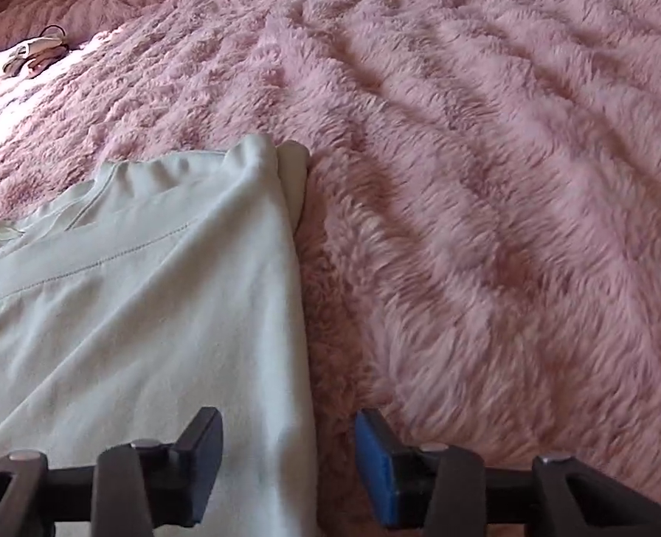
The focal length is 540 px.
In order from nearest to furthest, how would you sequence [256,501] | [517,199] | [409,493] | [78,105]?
[409,493]
[256,501]
[517,199]
[78,105]

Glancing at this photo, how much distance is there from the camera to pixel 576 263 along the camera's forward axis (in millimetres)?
202

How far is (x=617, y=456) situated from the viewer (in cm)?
14.0

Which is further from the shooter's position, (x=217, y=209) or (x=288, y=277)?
(x=217, y=209)

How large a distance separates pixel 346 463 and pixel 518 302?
89 mm

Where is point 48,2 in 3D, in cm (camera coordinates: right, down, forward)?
(-91.1, -89.6, 149.8)

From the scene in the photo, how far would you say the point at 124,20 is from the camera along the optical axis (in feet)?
4.165

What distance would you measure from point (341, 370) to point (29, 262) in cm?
23.7

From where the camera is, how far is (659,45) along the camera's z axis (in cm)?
31.2

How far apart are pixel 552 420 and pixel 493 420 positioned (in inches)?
0.74

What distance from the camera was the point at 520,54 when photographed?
14.70 inches

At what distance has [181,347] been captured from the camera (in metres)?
0.217

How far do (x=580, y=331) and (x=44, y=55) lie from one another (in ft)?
4.652

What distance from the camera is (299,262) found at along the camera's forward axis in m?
0.254

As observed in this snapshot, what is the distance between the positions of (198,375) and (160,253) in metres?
0.098

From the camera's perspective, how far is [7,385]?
0.236 m

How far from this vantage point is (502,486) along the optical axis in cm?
8.6

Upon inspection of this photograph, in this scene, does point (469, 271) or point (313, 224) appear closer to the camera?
point (469, 271)

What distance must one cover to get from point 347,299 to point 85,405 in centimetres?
11.9

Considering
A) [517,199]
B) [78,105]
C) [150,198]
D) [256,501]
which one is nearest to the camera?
[256,501]

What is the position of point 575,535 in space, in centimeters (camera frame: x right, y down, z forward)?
(3.3, 3.5, 6.2)

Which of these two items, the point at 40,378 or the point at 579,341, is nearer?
the point at 579,341

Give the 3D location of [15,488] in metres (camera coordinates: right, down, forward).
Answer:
(-0.049, 0.034, 0.071)
